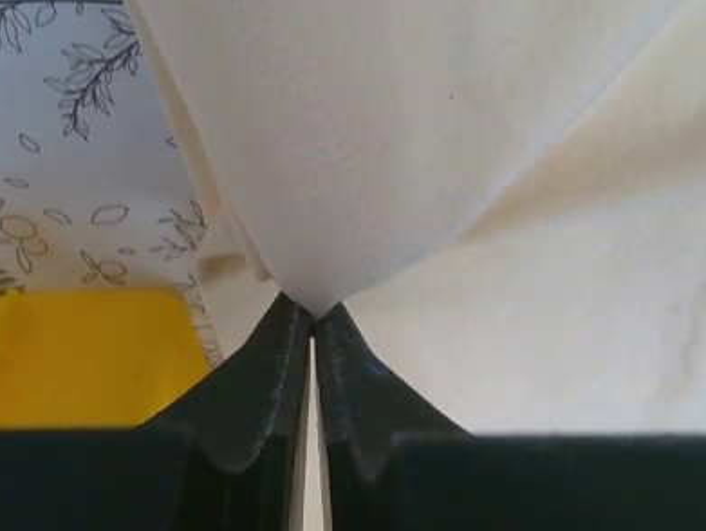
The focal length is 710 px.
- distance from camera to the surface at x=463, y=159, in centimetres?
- The camera is 13.7 cm from the surface at x=463, y=159.
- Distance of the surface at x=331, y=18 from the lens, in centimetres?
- Its depth is about 11.9 cm.
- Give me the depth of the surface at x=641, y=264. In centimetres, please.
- Somewhere near 16.2 cm.
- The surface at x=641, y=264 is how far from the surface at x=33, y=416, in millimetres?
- Best guess: 137 mm.
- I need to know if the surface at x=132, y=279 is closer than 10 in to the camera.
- yes
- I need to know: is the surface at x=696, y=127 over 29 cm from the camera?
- no
